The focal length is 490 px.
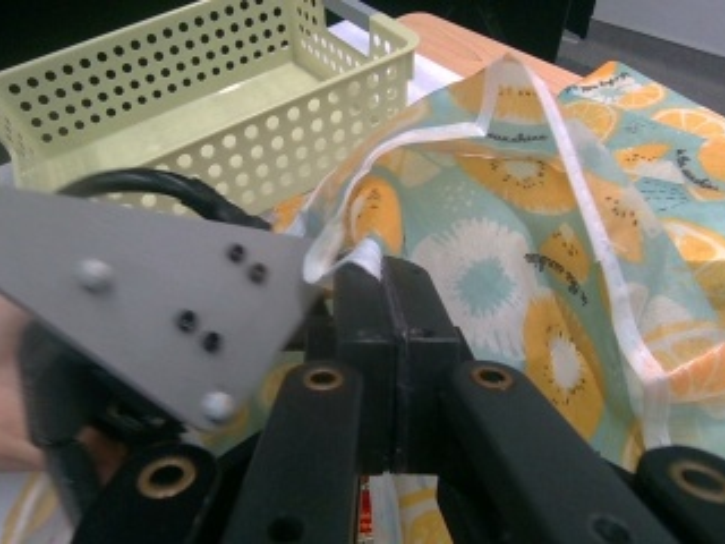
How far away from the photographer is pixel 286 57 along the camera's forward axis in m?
0.491

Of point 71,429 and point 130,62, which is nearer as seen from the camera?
point 71,429

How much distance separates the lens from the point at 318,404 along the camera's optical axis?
6.9 centimetres

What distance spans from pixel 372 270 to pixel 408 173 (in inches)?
2.39

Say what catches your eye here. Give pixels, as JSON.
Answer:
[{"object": "white handle strap", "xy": [590, 214]}]

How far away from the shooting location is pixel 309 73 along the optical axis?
18.86 inches

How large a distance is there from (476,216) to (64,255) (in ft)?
0.423

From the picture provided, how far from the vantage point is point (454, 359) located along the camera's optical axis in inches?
3.28

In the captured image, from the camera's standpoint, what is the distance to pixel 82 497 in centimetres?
12.7

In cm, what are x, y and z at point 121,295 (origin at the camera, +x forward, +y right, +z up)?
(10.8, -5.5, -0.5)

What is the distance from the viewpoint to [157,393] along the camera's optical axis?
11.3cm

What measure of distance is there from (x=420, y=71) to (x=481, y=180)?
0.335m

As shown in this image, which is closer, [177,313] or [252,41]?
[177,313]

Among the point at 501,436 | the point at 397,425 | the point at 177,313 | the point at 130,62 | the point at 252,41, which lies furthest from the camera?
the point at 252,41

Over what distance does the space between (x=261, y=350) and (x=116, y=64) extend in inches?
15.44

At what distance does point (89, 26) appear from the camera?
1.692 ft

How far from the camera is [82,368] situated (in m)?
0.132

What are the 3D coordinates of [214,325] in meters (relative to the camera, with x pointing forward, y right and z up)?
(0.126, -0.039, -0.014)
